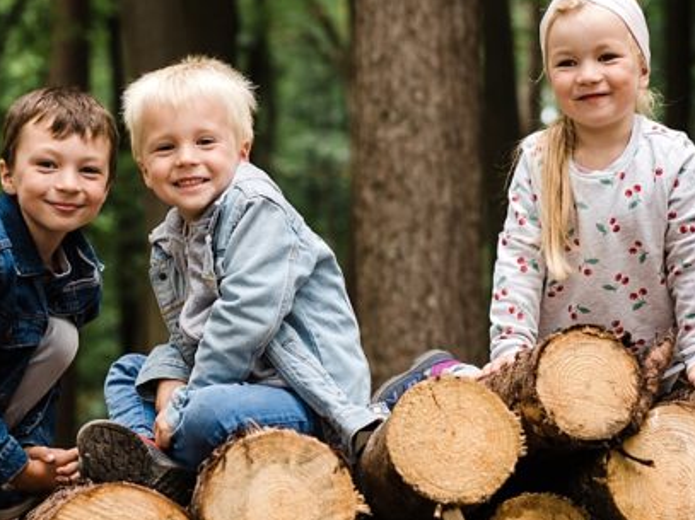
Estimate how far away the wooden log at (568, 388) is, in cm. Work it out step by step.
Endpoints: (523, 430), (641, 357)
Actual size ≈ 31.5 cm
Apparent size = √((641 - 523)² + (430 - 357)²) = 139 px
Focal length ≈ 1510 px
Distance from the camera = focal length · actual size / apparent size = 1510 · 31.5 / 139 = 342.2 cm
